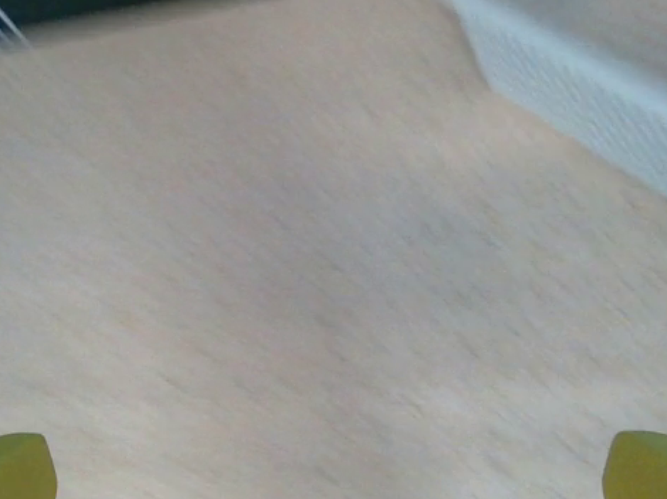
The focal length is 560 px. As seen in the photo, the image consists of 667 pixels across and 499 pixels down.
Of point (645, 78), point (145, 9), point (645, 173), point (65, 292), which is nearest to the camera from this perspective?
point (645, 78)

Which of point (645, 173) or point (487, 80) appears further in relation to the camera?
point (487, 80)

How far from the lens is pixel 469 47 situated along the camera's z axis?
41.4cm

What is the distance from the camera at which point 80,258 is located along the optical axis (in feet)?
1.299

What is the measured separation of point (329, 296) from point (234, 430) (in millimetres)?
95

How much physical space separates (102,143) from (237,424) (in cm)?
26.8

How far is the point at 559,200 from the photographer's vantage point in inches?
13.28

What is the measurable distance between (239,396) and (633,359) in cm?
21.3

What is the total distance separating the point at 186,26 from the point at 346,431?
39.1cm

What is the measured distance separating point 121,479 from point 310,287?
6.13 inches

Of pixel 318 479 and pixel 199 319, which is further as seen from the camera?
pixel 199 319

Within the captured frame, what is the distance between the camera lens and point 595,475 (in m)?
0.264

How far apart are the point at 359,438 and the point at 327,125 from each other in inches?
8.76

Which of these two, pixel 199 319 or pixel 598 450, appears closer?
pixel 598 450

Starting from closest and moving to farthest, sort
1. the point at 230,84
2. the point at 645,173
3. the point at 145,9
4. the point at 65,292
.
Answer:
1. the point at 645,173
2. the point at 65,292
3. the point at 230,84
4. the point at 145,9

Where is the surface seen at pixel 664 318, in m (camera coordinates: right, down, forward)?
(0.173, 0.036, 0.292)

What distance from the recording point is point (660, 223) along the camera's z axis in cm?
31.7

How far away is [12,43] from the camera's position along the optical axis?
0.554 metres

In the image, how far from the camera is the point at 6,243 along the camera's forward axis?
0.420 metres

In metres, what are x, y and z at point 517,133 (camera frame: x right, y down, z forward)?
(0.120, -0.076, 0.367)

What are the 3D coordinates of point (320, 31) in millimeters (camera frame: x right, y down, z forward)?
(-11, -180, 459)

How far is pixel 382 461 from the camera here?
287 millimetres

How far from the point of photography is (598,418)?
276 mm
